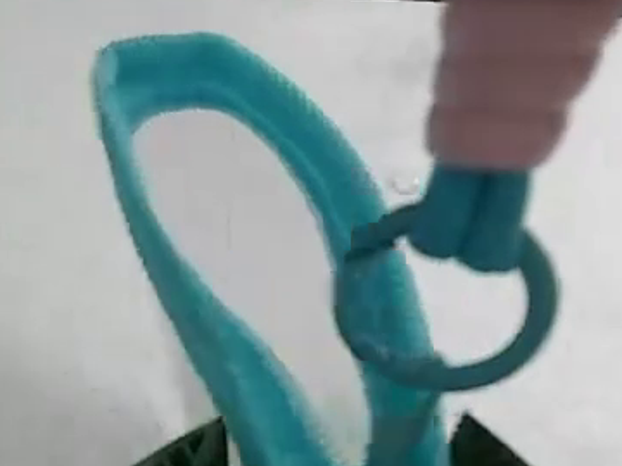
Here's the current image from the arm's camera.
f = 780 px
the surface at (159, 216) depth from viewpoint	37.5 cm.
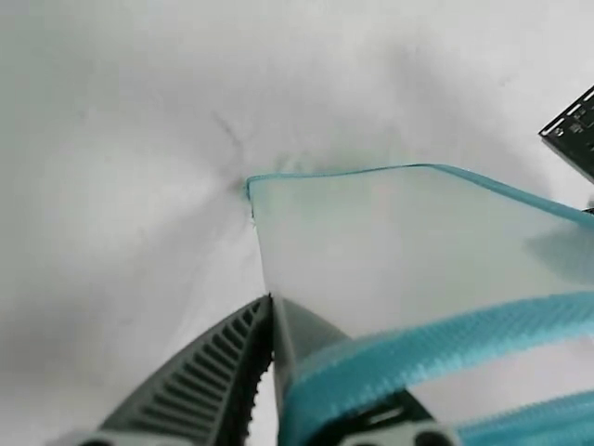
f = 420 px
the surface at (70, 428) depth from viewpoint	27.6 cm.
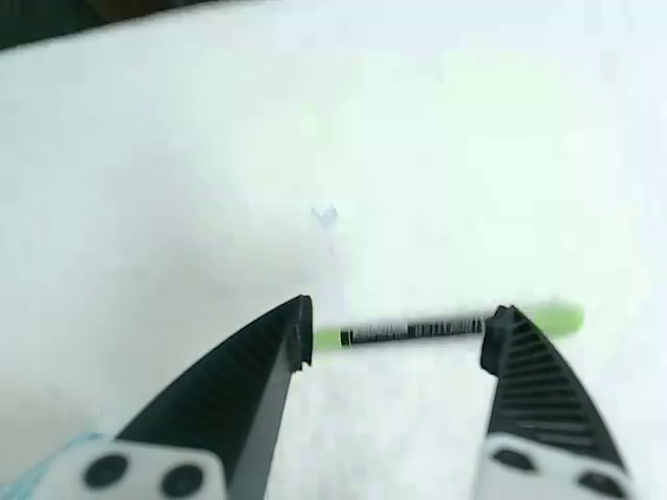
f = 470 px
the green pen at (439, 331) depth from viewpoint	24.1 cm.
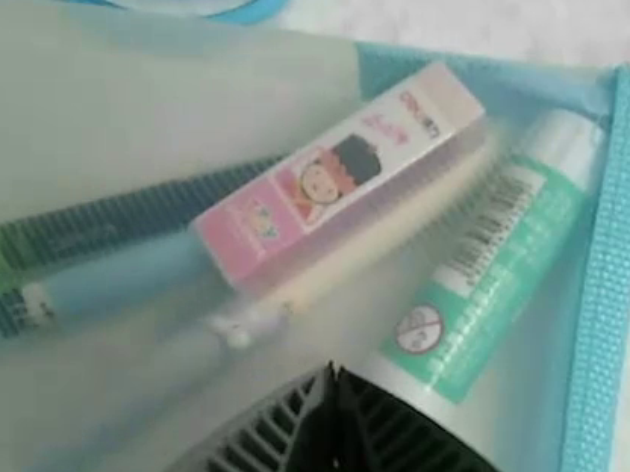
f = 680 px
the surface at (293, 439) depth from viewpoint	10.7 cm.
